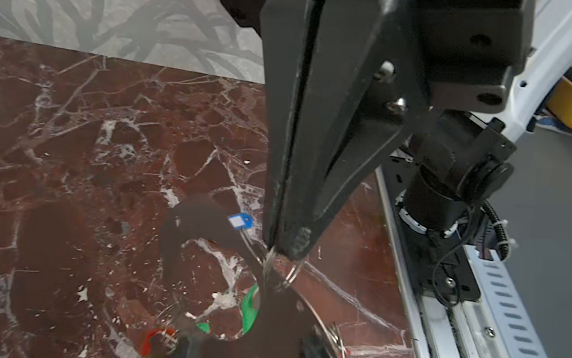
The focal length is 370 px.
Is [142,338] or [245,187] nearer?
[142,338]

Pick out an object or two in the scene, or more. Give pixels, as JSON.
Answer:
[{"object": "keyring", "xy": [268, 266]}]

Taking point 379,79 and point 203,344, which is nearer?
point 379,79

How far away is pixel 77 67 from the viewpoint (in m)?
0.571

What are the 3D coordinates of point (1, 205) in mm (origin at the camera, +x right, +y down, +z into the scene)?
(-307, 26, 376)

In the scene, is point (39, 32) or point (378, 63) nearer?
point (378, 63)

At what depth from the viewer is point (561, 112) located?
0.680 meters

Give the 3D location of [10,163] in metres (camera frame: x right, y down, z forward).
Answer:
(-0.330, -0.017, 0.413)

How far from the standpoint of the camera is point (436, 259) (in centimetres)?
43.5

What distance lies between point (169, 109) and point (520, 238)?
1.625ft

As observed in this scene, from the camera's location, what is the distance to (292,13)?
0.119 meters

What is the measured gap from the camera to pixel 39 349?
297 mm

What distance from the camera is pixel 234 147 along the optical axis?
20.30 inches

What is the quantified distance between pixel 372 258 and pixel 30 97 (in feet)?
1.661

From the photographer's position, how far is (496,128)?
0.359 m

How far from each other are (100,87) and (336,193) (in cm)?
53.2

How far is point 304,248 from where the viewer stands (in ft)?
0.424

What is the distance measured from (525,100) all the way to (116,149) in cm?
45.1
